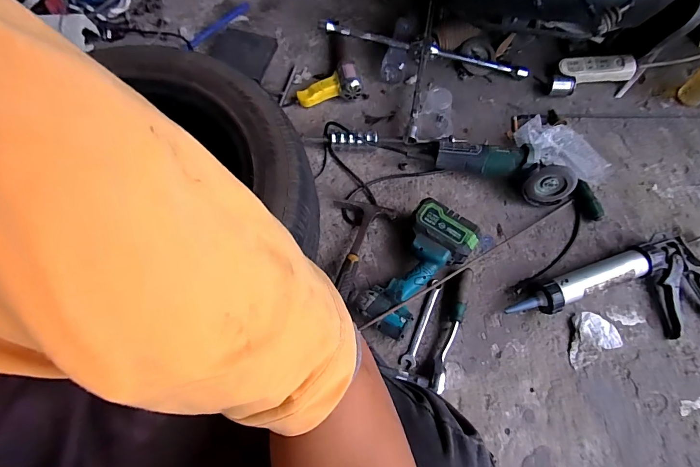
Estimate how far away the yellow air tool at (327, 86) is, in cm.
87.8
